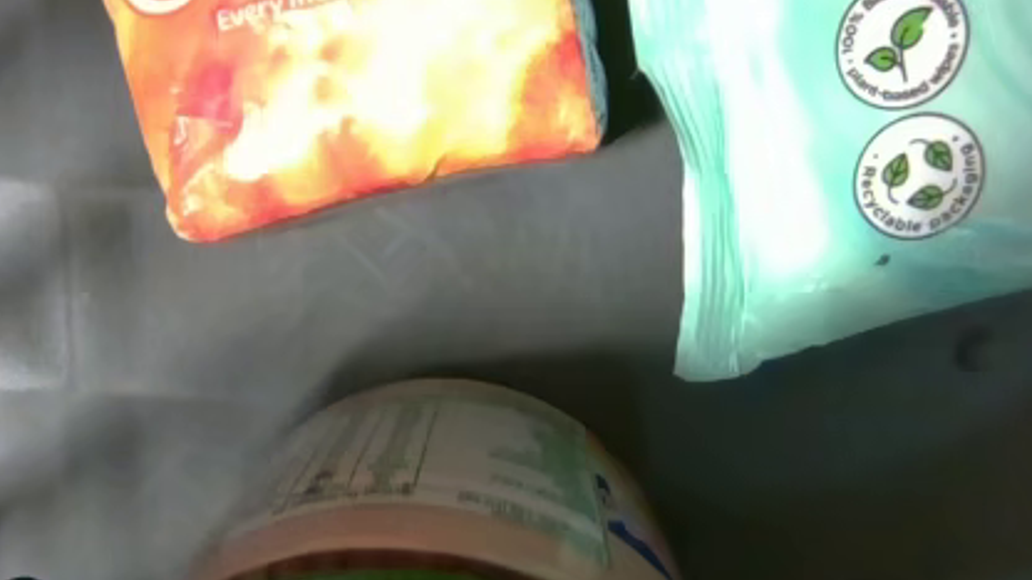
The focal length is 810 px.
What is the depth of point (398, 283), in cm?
12.3
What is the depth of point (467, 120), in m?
0.09
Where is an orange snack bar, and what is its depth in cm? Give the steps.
Location: (353, 30)
Edges: (128, 71), (590, 6)
Span in the image = √((590 - 128)² + (71 - 6)²) = 467 px
True span ≈ 5.2 cm
Depth = focal length × true span / span in the image = 810 × 5.2 / 467 = 9.0 cm
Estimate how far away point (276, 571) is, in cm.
6.6
